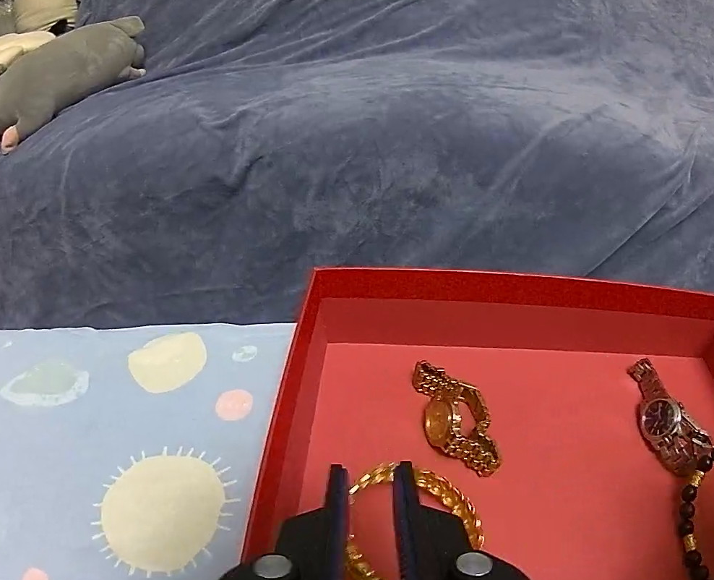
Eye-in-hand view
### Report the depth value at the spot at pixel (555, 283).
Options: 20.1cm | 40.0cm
20.1cm

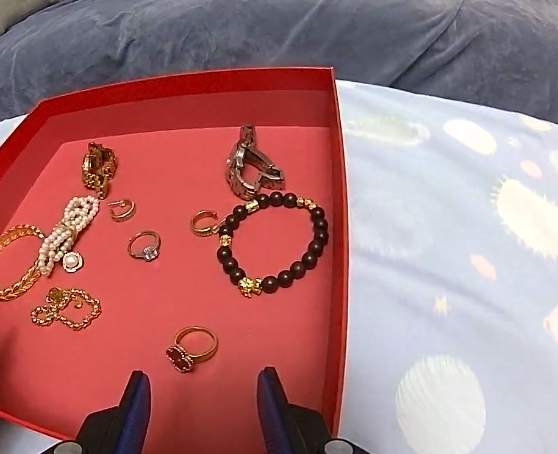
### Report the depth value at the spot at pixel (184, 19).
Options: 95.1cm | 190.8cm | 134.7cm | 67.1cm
67.1cm

